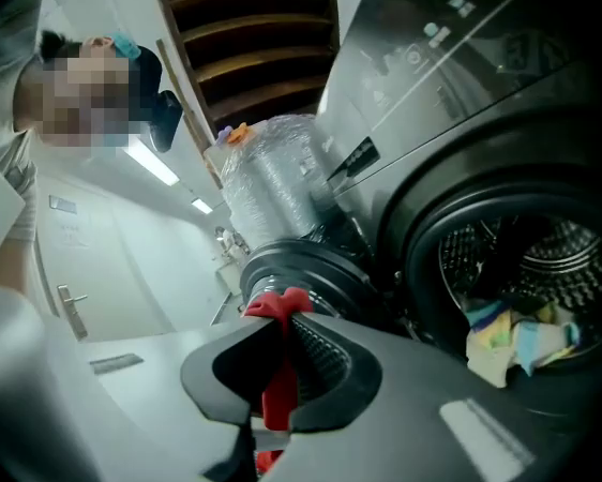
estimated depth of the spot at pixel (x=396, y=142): 139 mm
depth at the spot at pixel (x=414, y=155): 130 mm
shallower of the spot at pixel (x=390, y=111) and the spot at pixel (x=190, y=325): the spot at pixel (x=390, y=111)
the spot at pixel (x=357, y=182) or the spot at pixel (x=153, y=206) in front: the spot at pixel (x=357, y=182)
